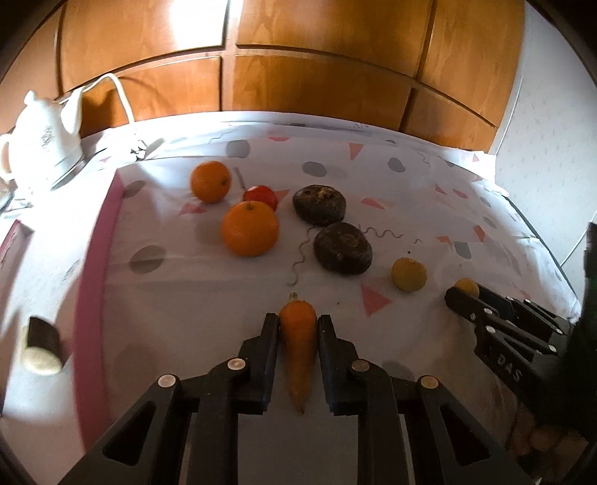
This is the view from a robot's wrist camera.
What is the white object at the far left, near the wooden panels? It is a white kettle.
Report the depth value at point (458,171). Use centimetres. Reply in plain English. Maybe 33.6 centimeters.
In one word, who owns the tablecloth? Unknown
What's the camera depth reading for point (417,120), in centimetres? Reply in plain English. That's 40.9 centimeters.
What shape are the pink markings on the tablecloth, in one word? Triangular
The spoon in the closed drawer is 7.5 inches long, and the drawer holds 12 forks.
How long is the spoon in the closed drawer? 7.5 inches
